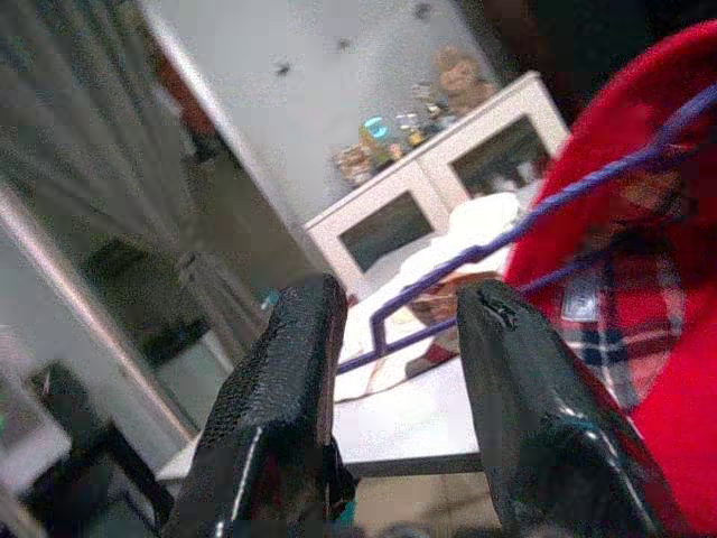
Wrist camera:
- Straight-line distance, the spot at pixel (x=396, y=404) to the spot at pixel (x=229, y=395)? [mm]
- 370 millimetres
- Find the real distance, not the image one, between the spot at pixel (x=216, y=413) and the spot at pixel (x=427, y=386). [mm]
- 366 millimetres
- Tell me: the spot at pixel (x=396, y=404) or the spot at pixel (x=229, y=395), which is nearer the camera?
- the spot at pixel (x=229, y=395)
